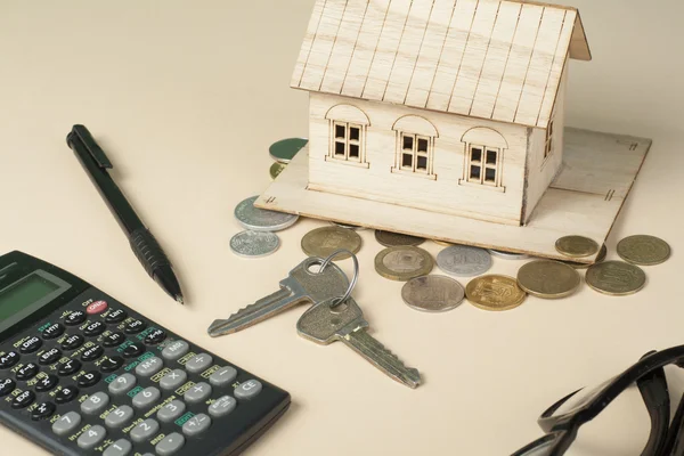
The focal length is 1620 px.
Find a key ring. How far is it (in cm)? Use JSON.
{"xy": [352, 278], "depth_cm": 66.2}
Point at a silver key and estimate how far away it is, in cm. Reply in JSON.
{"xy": [288, 295], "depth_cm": 64.4}
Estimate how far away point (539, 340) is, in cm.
62.4
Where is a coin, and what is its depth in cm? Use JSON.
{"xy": [432, 293], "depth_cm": 65.0}
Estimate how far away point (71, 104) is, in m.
0.833
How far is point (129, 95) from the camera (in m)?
0.841
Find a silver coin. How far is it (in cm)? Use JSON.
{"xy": [262, 217], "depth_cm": 70.4}
